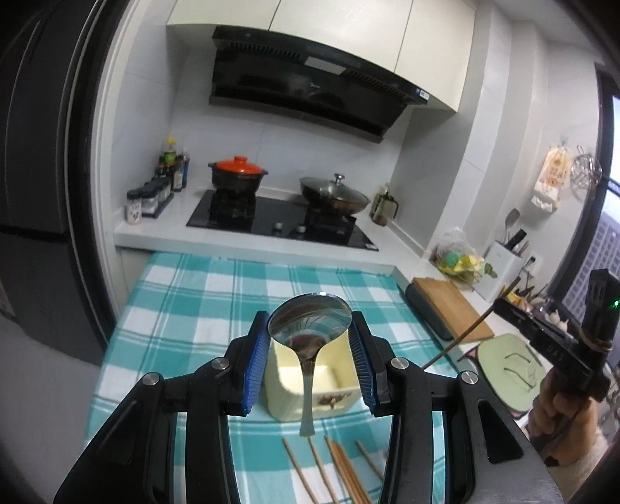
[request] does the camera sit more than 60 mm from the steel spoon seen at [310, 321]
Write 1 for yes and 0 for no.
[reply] 1
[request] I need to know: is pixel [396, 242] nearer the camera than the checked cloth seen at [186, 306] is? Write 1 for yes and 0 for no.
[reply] 0
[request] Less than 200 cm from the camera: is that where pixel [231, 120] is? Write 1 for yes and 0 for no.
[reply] 1
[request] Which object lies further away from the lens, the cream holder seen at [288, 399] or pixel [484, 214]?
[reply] Pixel [484, 214].
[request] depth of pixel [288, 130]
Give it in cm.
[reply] 107.1 cm.
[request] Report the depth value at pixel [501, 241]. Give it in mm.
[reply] 852 mm.
